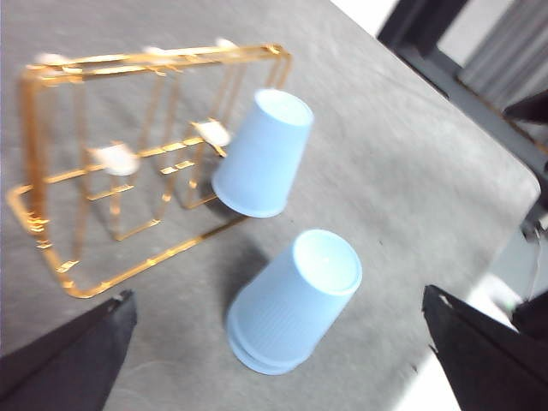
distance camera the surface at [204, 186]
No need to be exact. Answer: About 46 cm from the camera.
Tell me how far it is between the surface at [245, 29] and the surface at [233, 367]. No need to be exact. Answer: Close to 62 cm.
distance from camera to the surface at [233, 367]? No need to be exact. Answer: 34 cm from the camera.
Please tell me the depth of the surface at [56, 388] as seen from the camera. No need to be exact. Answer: It's 9 cm away.
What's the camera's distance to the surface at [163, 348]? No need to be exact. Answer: Maybe 33 cm.
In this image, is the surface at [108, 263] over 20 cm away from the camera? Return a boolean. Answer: true
